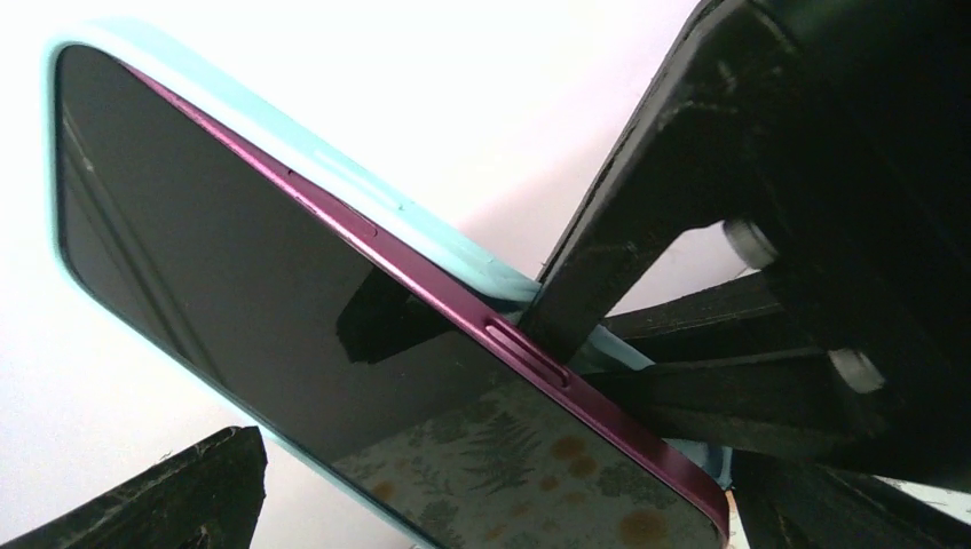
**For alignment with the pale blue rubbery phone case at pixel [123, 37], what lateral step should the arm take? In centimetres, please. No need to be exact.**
6 cm to the left

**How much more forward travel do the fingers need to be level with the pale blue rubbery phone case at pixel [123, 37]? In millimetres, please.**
12 mm

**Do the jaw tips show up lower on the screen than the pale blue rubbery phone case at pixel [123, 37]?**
yes

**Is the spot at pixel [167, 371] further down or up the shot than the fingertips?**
up

